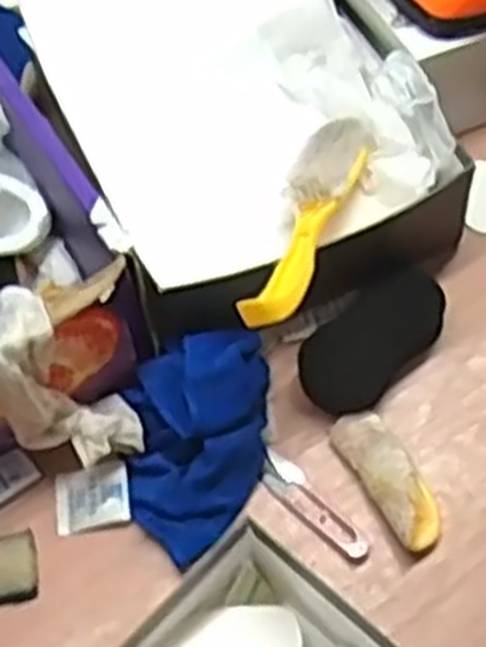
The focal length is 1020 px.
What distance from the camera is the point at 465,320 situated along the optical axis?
77.6cm

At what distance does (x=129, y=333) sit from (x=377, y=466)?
0.192m

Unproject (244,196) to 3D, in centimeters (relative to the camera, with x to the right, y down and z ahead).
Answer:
(0.1, -9.8, 78.7)

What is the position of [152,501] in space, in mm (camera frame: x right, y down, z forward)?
(-60, 119, 702)

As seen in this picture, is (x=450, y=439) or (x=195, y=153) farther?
(x=195, y=153)

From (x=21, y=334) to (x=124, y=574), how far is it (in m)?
0.178

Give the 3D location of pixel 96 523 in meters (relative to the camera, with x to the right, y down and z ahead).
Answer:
(-0.097, 0.134, 0.706)

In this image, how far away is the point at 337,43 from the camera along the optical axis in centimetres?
81.0

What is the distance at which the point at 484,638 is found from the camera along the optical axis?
2.138 ft

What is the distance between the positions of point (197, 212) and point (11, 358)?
0.218 meters

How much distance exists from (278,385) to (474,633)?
220 millimetres

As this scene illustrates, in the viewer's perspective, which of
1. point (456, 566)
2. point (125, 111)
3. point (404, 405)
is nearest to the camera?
point (456, 566)

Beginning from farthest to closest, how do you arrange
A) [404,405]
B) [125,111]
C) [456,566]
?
[125,111]
[404,405]
[456,566]

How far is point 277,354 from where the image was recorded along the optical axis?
0.769 meters

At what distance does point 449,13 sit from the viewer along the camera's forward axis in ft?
2.584

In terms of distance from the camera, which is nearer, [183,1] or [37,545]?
[37,545]

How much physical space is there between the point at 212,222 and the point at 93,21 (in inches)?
8.35

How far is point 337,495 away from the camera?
27.88 inches

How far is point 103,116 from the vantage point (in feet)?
2.705

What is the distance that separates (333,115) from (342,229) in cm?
9.8

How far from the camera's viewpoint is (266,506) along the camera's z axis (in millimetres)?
711

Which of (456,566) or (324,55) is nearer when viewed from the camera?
(456,566)

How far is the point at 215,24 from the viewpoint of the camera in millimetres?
849
